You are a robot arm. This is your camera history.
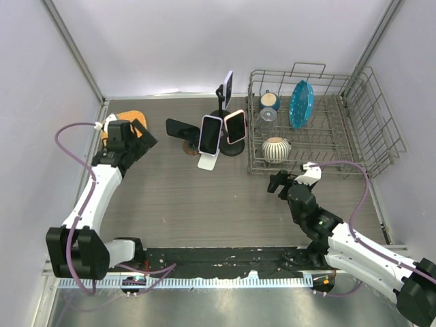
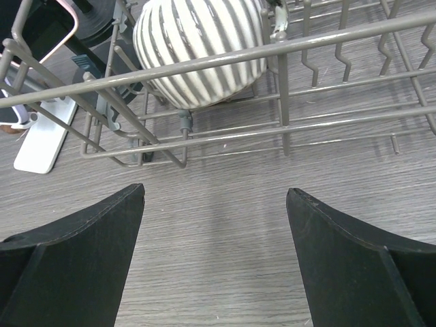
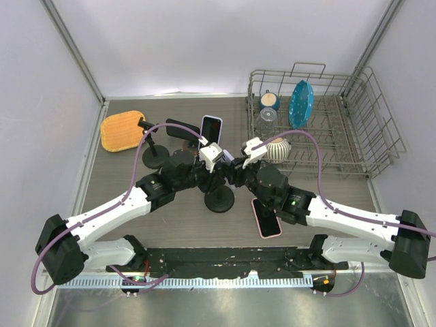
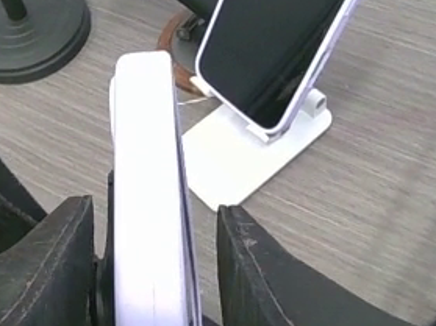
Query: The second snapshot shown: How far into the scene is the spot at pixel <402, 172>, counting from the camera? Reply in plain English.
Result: The spot at pixel <402, 172> lies at roughly 8.5 inches from the camera.
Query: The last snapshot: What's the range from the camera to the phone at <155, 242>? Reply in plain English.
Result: The camera's distance to the phone at <155, 242> comes out to 4.3 inches.
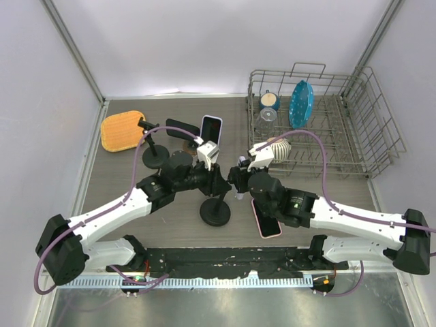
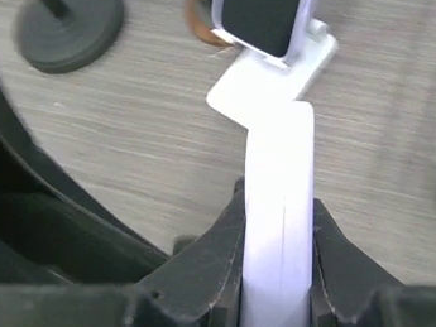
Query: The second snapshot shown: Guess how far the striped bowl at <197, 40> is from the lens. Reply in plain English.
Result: The distance between the lens and the striped bowl at <197, 40> is 6.5 inches.
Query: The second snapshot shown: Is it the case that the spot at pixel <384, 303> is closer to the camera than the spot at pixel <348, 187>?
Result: Yes
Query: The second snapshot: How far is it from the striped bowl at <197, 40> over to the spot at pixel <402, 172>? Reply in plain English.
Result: From the striped bowl at <197, 40> to the spot at pixel <402, 172> it is 7.5 inches.
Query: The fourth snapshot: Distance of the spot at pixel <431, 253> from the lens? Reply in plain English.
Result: The camera depth at the spot at pixel <431, 253> is 15.1 inches.
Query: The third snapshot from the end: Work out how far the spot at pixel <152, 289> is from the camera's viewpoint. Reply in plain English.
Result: The z-distance from the camera to the spot at pixel <152, 289> is 4.3 inches.
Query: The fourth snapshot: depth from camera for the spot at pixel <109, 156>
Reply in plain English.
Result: The camera depth at the spot at pixel <109, 156> is 17.1 inches.
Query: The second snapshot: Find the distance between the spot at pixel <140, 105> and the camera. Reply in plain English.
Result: The spot at pixel <140, 105> lies at roughly 13.0 inches from the camera.
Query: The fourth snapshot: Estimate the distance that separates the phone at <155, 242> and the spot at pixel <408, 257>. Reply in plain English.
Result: The real-world distance between the phone at <155, 242> and the spot at pixel <408, 257> is approximately 12.0 inches.
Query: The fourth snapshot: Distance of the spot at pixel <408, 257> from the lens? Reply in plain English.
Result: Relative to the camera, the spot at pixel <408, 257> sits at a depth of 15.1 inches.
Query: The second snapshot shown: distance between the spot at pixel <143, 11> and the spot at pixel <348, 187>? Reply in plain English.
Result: Between the spot at pixel <143, 11> and the spot at pixel <348, 187>, the distance is 8.2 inches.
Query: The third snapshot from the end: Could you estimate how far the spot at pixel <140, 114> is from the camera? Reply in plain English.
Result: The spot at pixel <140, 114> sits 4.6 inches from the camera.
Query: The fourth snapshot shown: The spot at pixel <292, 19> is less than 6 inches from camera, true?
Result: No
